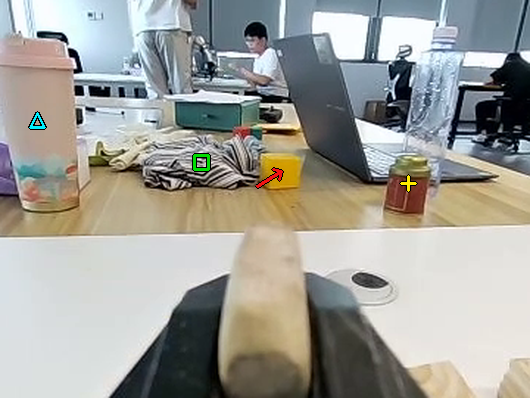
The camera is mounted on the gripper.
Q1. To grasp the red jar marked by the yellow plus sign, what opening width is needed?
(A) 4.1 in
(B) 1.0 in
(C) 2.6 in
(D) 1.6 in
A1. (D)

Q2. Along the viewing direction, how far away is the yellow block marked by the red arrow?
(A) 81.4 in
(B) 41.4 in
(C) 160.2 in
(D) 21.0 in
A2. (D)

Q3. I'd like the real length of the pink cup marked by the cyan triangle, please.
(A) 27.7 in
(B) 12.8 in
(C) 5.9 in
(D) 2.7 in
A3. (C)

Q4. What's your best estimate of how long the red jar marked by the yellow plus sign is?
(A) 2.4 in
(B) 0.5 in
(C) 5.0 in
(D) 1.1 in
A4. (A)

